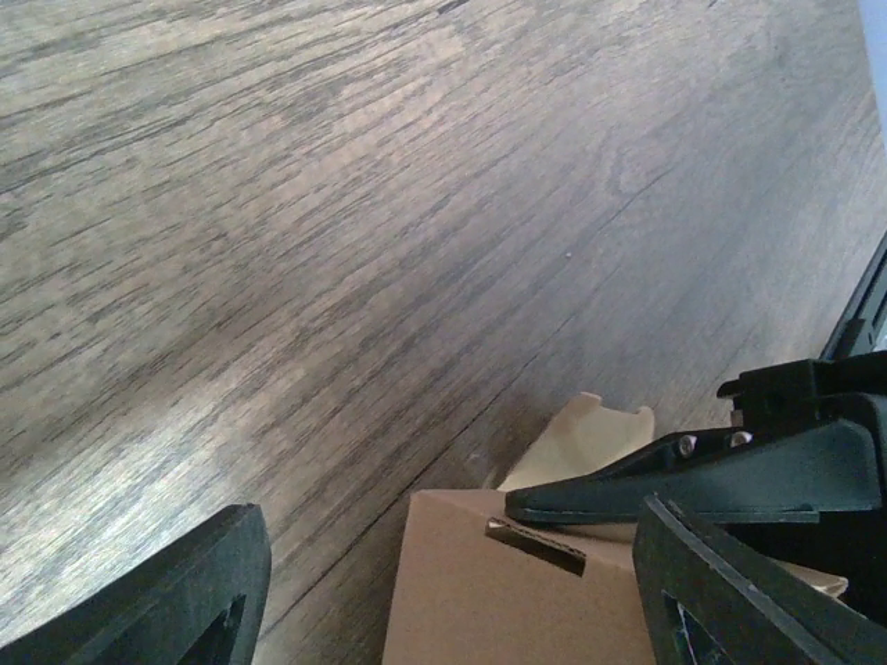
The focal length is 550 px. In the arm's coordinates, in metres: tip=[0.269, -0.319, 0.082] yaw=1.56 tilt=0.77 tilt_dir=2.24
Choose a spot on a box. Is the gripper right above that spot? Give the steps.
Box: at (491, 589)
Going straight down, the gripper lands at: (295, 464)
Gap right in the picture ~ 0.024 m
Gap up in the picture ~ -0.023 m
Picture right, in the arm's axes = (cos(yaw), sin(yaw)) = (cos(1.56), sin(1.56)) = (0.011, 1.000)
Picture up, in the arm's axes = (-sin(yaw), cos(yaw)) = (-1.000, 0.011)
Move = gap right * picture right + gap up * picture up = 0.024 * (0.011, 1.000) + (-0.023) * (-1.000, 0.011) = (0.023, 0.024) m
New position = tip + move = (0.269, -0.319) + (0.023, 0.024) = (0.292, -0.295) m
Distance to move = sqrt(0.023**2 + 0.024**2) = 0.033 m
Lined up (within 0.02 m)? 0.033 >= 0.02, so no
